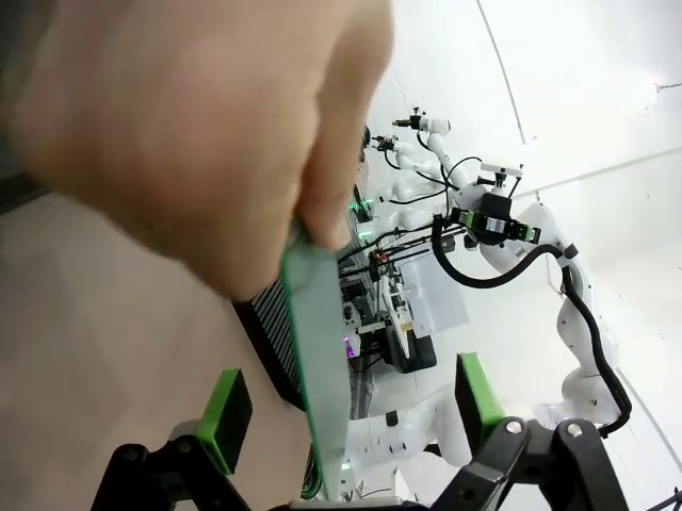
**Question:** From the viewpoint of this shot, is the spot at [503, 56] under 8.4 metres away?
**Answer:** Yes

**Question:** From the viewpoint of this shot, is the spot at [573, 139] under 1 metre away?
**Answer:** No

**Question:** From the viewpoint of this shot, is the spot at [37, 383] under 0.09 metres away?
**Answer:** No

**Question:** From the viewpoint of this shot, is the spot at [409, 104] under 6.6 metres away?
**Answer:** Yes

